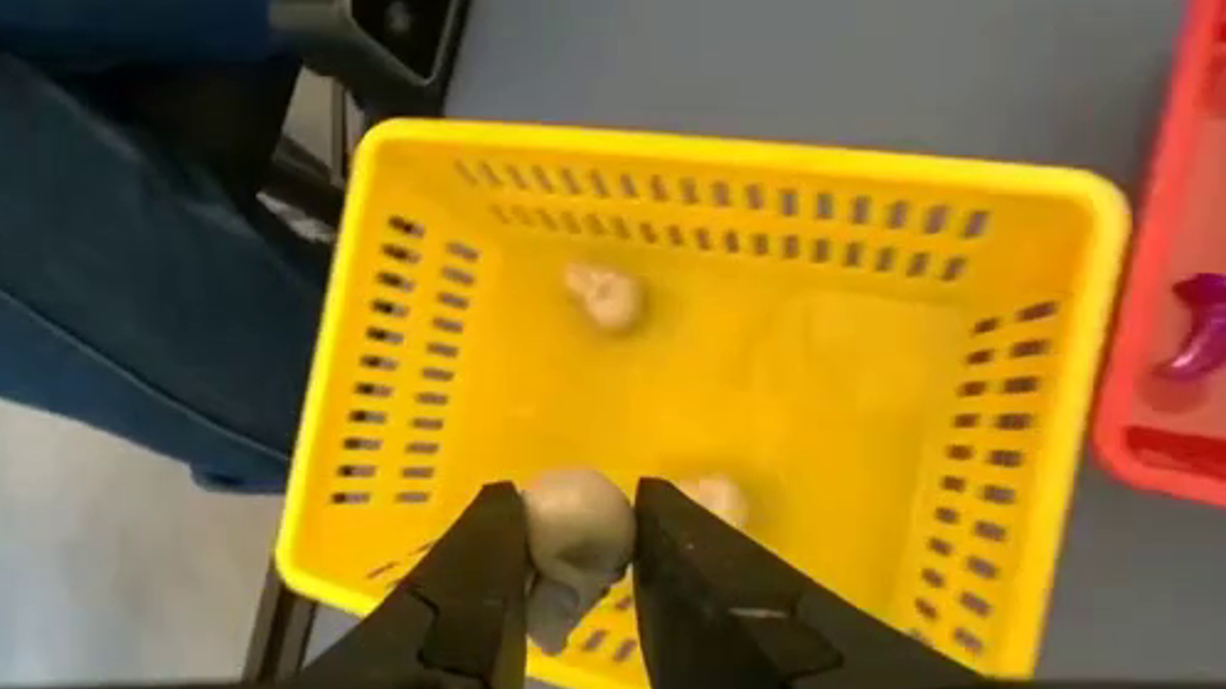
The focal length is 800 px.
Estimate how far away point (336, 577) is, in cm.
19.1
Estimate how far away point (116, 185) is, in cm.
45.1
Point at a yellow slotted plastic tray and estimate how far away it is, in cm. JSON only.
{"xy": [429, 279], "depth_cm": 21.4}
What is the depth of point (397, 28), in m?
0.216
